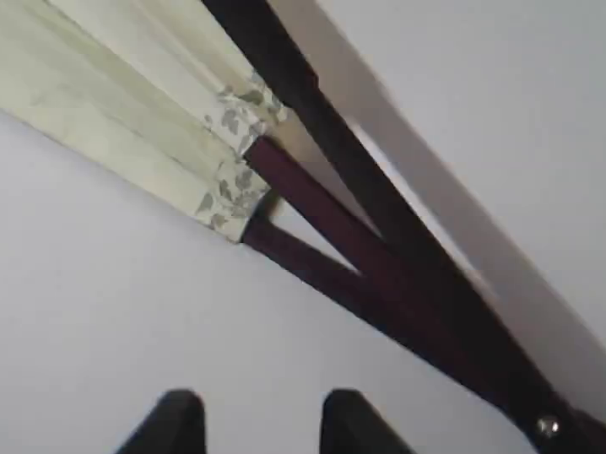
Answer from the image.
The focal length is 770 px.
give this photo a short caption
robot gripper above a pale surface

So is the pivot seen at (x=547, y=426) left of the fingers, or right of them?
Confirmed: right.

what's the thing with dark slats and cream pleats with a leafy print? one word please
fan

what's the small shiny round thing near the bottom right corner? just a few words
a metal pivot pin

